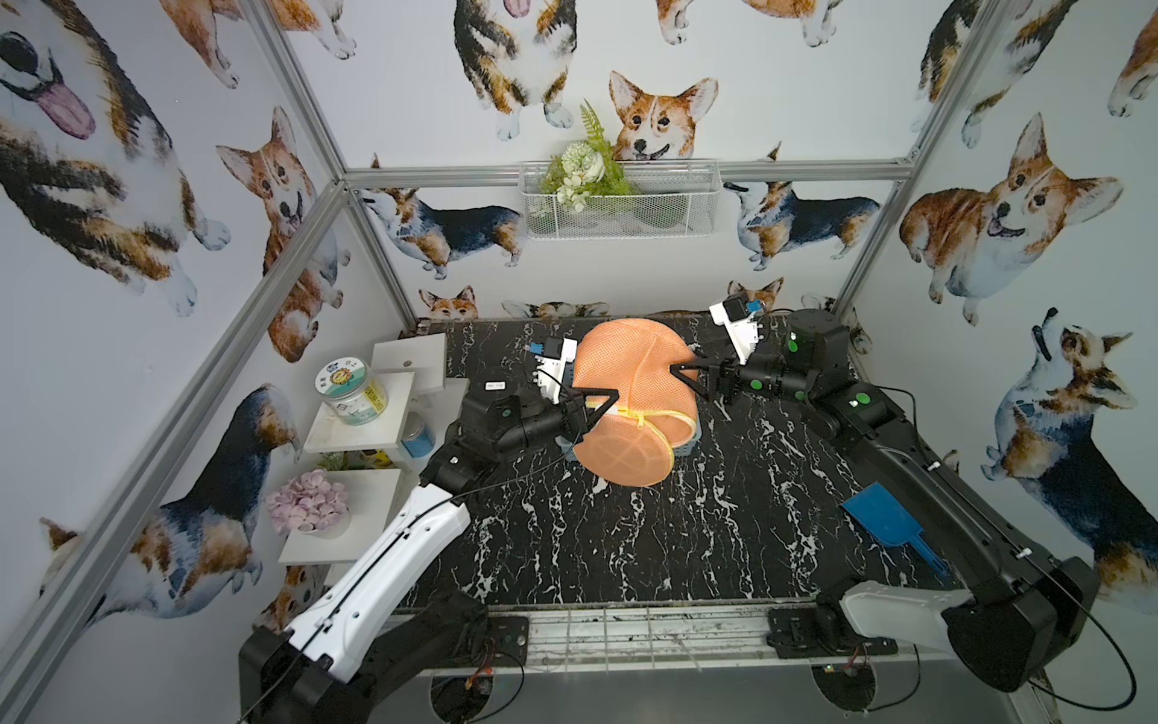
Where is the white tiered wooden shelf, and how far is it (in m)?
(358, 487), 0.790 m
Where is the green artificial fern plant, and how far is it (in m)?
(584, 168), 0.803 m
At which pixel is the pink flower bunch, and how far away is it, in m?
(309, 501), 0.643 m
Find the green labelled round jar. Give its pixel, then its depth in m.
(355, 394), 0.708 m
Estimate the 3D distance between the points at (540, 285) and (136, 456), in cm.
84.2
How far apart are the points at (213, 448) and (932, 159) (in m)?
1.343
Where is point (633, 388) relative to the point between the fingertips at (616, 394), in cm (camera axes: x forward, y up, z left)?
0.1, 0.8, -2.5
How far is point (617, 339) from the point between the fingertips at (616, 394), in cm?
8.7
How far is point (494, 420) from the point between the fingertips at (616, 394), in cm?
20.6
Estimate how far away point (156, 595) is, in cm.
54.5
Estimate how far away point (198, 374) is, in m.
0.597
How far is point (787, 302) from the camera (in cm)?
126.7
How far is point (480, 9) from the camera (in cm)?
74.5
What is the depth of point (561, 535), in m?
0.870
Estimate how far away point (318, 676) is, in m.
0.376
